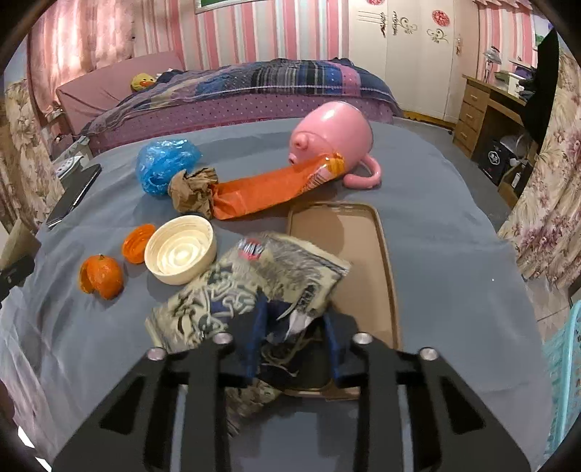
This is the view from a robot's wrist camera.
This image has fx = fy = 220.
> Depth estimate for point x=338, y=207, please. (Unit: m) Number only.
0.193
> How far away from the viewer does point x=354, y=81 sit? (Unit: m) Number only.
0.822
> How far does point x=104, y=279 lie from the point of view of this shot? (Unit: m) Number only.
0.130
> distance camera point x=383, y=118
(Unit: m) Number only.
0.885
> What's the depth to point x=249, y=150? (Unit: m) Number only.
0.270
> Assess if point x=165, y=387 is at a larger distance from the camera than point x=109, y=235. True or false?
false
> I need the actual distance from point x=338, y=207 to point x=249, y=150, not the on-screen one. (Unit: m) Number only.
0.150
